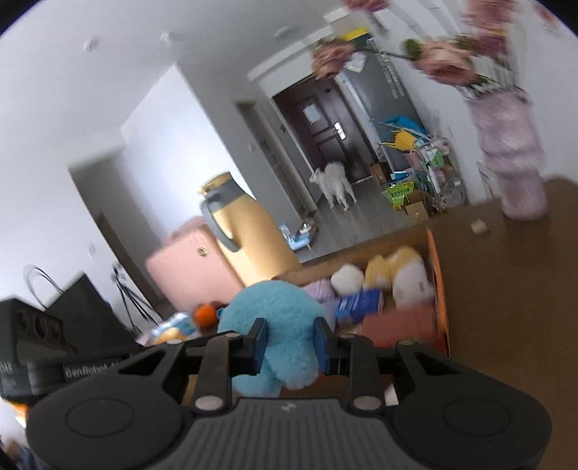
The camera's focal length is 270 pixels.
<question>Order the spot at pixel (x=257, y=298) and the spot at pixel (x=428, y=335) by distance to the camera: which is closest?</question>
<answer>spot at pixel (x=257, y=298)</answer>
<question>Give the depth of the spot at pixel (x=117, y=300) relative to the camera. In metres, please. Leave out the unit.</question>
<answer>2.48</answer>
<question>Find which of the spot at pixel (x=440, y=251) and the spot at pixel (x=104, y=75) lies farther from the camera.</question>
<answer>spot at pixel (x=104, y=75)</answer>
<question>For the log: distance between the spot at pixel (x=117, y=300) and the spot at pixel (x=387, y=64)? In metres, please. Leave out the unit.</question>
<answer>3.83</answer>
